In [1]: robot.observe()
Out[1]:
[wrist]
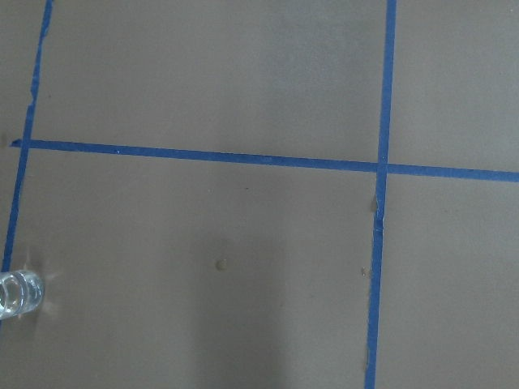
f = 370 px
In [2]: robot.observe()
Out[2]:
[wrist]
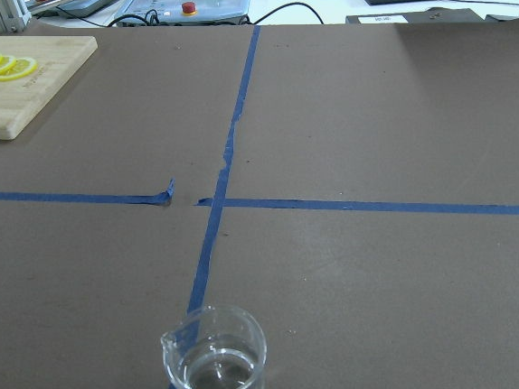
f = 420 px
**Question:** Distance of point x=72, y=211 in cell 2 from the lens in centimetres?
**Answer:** 36.3

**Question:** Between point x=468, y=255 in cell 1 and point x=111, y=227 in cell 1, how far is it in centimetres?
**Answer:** 37.7

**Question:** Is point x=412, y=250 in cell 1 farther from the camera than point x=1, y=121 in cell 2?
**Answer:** No

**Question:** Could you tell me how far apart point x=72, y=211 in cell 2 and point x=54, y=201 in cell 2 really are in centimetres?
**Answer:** 2.5

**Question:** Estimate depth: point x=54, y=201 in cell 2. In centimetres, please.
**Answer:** 37.4

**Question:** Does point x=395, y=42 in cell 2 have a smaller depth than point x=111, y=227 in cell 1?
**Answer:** No

